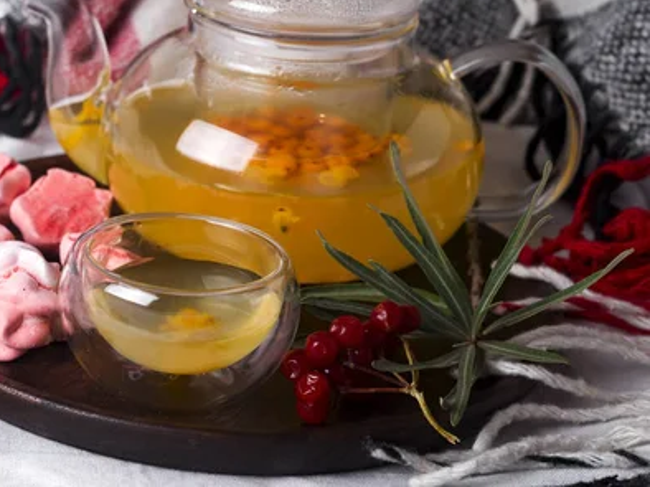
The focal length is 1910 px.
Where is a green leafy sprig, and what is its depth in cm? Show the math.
Position in the image: (447, 299)
Opposite edges: (306, 289), (566, 362)
Apparent size = √((566 − 306)² + (362 − 289)²) = 270 px
True size ≈ 9.5 cm
Distance = focal length × true size ÷ apparent size = 1910 × 9.5 ÷ 270 = 67.2 cm
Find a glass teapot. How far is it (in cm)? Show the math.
Position in the image: (286, 96)
Opposite edges: (53, 61), (578, 136)
Apparent size = √((578 − 53)² + (136 − 61)²) = 530 px
True size ≈ 20.4 cm
Distance = focal length × true size ÷ apparent size = 1910 × 20.4 ÷ 530 = 73.5 cm
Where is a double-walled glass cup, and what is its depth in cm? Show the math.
Position in the image: (178, 307)
Opposite edges: (60, 296), (297, 317)
Apparent size = √((297 − 60)² + (317 − 296)²) = 238 px
True size ≈ 8.2 cm
Distance = focal length × true size ÷ apparent size = 1910 × 8.2 ÷ 238 = 65.8 cm
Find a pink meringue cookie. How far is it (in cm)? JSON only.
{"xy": [7, 301], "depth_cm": 68.2}
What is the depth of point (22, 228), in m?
0.762
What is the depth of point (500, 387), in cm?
67.0
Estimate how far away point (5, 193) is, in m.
0.781
